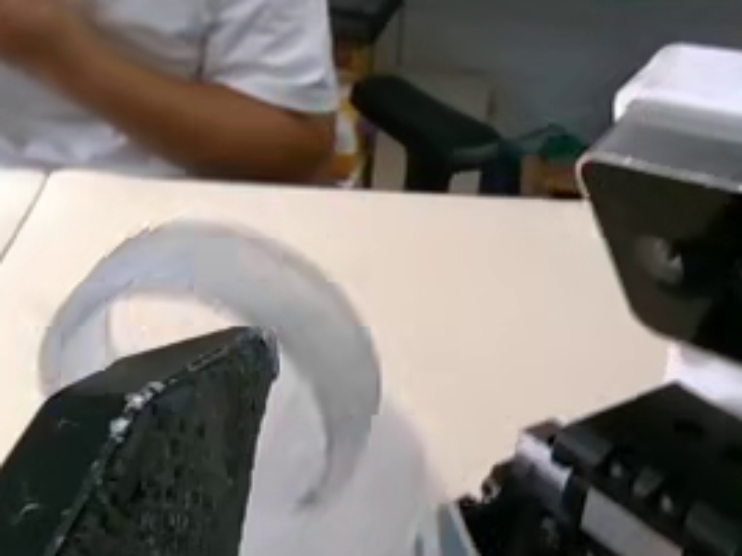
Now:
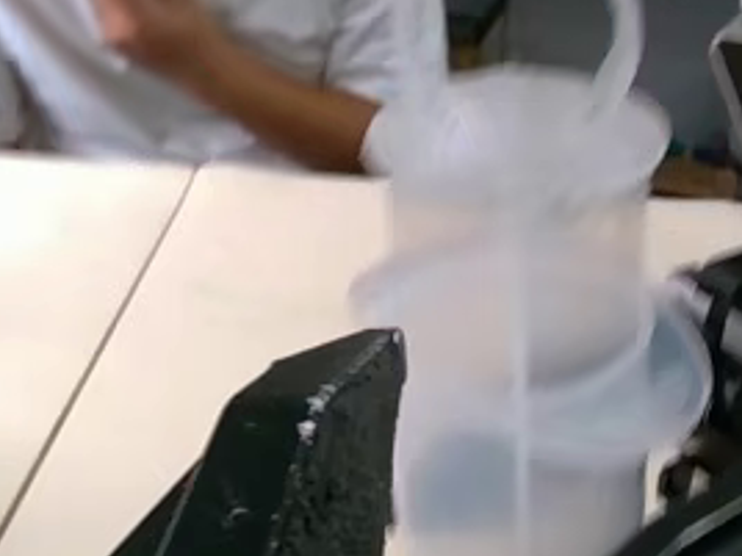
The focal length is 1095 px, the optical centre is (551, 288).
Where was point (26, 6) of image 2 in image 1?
out of view
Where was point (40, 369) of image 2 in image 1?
out of view
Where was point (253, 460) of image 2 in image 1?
on the gripper
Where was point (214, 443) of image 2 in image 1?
on the gripper
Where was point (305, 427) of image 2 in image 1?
on the gripper
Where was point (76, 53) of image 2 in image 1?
out of view
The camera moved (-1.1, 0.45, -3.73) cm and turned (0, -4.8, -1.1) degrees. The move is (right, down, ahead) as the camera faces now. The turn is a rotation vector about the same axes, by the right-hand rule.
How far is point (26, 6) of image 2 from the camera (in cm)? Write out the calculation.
In image 1: out of view, so can't triangulate
Depth ≈ 87.2 cm
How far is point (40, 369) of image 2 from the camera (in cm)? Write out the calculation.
In image 1: out of view, so can't triangulate
Depth ≈ 47.4 cm
